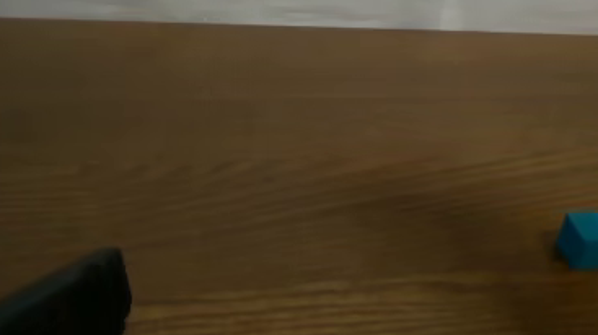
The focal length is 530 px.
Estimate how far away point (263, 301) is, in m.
0.297
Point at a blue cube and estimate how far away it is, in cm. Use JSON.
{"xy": [587, 241], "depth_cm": 33.7}
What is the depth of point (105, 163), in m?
0.382
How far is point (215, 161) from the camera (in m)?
0.400
